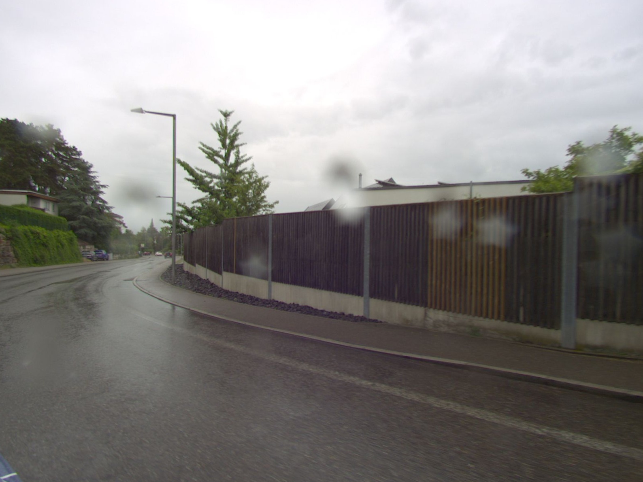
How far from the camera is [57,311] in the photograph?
11.1m

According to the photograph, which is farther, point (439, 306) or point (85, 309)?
point (85, 309)

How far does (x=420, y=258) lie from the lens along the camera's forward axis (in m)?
8.04

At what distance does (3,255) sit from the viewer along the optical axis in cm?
3017

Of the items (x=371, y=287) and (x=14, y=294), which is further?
(x=14, y=294)

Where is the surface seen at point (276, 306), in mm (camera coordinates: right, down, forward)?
(-1275, 1790, 11239)

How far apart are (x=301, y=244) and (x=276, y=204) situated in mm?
5673

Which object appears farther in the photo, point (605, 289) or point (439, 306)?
point (439, 306)

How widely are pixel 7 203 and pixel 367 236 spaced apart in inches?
2412

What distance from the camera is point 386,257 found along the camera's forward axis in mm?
8615

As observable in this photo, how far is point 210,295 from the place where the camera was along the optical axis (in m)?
14.5

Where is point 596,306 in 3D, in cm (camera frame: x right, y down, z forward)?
(379, 88, 584)

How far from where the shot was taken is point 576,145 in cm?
784

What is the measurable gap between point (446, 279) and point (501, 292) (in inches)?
38.9

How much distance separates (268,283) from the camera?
12.1 meters

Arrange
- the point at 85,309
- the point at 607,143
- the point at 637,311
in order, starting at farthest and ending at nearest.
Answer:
the point at 85,309 → the point at 607,143 → the point at 637,311

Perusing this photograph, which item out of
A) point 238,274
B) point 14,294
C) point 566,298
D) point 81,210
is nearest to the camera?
point 566,298

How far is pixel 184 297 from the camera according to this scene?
14506 millimetres

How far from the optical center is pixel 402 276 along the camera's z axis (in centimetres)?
834

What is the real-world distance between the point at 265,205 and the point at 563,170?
11.1 meters

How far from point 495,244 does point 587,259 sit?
1311 millimetres

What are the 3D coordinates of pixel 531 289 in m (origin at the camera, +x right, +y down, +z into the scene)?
(3.23, 0.73, 6.45)

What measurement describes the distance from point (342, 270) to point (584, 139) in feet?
17.6
